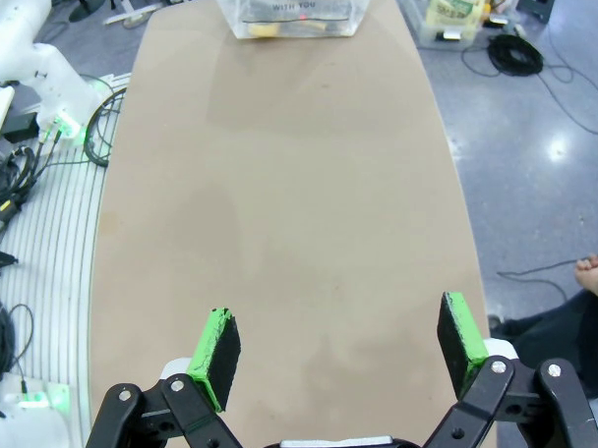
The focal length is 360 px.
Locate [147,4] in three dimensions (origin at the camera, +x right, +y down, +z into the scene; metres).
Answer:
(-1.025, -1.482, 1.926)

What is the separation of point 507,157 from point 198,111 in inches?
51.49

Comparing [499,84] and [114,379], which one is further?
[499,84]

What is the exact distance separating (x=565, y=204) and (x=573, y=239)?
0.16 m

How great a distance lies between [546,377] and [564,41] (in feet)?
8.20

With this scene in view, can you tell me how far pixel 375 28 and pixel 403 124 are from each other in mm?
259

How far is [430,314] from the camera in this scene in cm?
46.5

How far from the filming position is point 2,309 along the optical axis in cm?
68.9

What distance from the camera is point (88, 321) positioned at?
0.67 metres

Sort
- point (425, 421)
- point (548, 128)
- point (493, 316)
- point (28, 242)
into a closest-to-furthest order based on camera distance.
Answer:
point (425, 421), point (28, 242), point (493, 316), point (548, 128)

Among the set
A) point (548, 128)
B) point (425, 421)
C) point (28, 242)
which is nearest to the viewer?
point (425, 421)

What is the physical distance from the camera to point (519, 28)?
157.4cm

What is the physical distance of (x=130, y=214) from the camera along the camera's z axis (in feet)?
1.82

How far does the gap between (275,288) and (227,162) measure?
0.726 ft

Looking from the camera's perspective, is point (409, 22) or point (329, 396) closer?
point (329, 396)

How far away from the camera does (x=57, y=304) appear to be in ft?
2.26

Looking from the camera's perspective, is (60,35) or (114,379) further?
(60,35)

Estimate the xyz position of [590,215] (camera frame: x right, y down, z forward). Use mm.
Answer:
(1305, -40, 1212)

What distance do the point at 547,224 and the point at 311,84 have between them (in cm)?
120.8

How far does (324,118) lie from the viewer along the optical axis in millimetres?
585

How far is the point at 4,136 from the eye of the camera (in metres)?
0.85

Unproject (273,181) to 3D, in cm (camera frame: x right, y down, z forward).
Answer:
(-3.9, -6.6, 55.1)

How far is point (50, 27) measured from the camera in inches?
80.18
